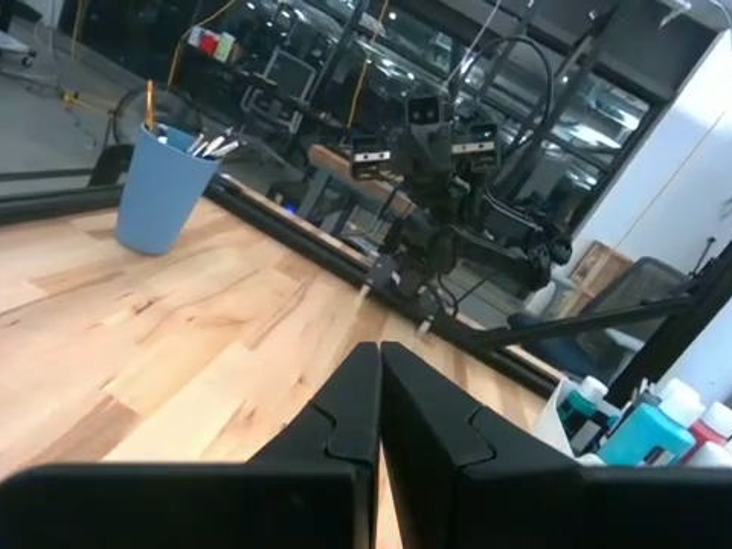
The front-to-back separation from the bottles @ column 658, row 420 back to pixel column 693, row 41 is 3.69 m.
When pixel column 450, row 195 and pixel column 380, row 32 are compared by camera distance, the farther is pixel column 380, row 32.
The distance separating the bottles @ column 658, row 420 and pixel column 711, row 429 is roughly 0.09 m.
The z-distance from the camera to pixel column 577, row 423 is 0.59 m.
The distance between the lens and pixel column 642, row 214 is 4.32 m.
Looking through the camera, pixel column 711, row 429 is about 0.48 m away.
